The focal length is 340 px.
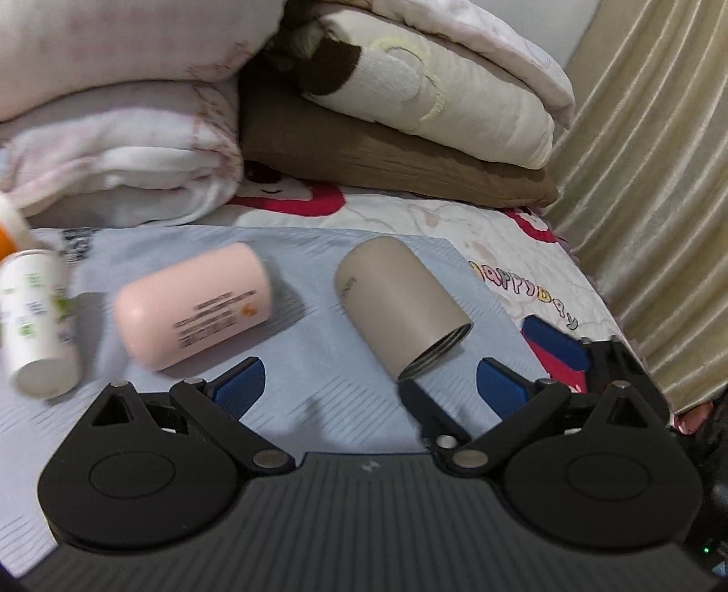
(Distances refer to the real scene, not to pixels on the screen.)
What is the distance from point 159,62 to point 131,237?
0.518ft

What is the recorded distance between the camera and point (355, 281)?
263mm

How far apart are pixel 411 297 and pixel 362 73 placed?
0.278 meters

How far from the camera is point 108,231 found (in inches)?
9.45

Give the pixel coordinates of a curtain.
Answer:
(655, 182)

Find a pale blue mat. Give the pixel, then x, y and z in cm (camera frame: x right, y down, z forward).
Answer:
(291, 364), at (-5.7, 6.2, 24.5)

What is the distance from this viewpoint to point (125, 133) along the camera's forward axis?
21.3 centimetres

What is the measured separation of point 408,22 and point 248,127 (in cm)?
25.7

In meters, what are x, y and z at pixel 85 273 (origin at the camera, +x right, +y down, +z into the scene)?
(-0.235, -0.008, 0.210)

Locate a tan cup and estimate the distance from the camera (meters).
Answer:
(401,310), 0.241 meters

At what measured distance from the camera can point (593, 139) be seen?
2.878 feet

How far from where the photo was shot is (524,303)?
1.565 feet

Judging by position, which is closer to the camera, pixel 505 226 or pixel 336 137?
pixel 336 137

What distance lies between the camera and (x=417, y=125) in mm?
449

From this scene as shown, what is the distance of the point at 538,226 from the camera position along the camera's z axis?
684 millimetres

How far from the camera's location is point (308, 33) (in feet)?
1.101

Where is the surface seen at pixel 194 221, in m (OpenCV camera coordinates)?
(-0.177, -0.062, 0.312)

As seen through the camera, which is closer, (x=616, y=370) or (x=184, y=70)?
(x=616, y=370)

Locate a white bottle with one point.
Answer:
[37, 324]

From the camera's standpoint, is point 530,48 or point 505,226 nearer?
point 530,48

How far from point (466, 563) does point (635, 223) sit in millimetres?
1063

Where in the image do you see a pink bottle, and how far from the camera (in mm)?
(194, 305), 186 mm
